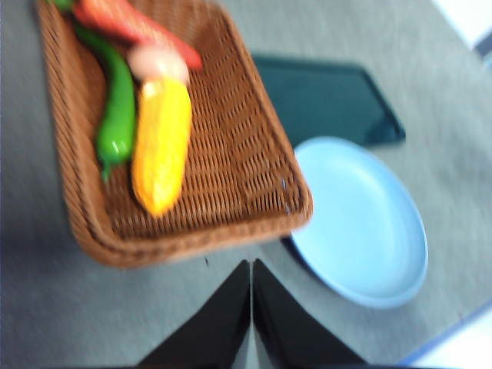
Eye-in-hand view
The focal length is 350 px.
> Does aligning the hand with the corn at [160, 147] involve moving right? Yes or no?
No.
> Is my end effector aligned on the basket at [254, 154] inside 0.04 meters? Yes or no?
Yes.
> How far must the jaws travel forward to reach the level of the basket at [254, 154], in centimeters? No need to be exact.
Around 24 centimeters forward.
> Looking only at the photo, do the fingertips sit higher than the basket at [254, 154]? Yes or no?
No.
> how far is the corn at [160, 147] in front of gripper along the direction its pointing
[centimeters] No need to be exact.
17 centimeters from the fingertips.
